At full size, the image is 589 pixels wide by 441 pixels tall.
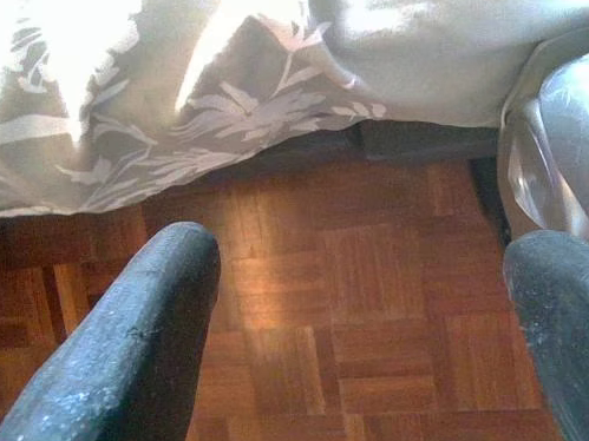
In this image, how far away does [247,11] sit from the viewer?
0.193 meters

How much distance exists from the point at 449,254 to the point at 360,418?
0.266 meters

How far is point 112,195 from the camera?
1.126 ft

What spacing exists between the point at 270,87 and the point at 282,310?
0.501 m

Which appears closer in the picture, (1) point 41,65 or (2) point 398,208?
(1) point 41,65

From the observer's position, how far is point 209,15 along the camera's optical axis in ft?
0.658

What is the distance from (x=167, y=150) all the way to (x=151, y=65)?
0.070 metres

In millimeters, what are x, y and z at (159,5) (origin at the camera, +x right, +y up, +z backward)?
(-56, 89, -203)

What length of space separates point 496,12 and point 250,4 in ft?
0.318

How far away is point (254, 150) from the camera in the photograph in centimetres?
33.8

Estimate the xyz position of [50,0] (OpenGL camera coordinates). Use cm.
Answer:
(-10.6, 9.5, -21.6)

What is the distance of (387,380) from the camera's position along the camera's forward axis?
0.650 m

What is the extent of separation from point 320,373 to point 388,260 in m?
0.194

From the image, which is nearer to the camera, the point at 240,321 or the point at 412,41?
the point at 412,41

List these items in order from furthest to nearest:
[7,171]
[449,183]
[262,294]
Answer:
[262,294], [449,183], [7,171]

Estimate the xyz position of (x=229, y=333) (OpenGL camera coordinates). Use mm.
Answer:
(-96, -167, -718)

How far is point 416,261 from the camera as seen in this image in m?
0.617

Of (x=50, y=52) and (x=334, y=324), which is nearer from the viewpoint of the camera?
(x=50, y=52)

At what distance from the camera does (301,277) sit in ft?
2.202

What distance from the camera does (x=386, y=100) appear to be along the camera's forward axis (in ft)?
0.751

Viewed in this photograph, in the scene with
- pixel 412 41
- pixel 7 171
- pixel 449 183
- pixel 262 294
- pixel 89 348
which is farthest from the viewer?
pixel 262 294

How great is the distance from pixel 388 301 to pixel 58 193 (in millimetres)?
441

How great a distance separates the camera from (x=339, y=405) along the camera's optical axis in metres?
0.676
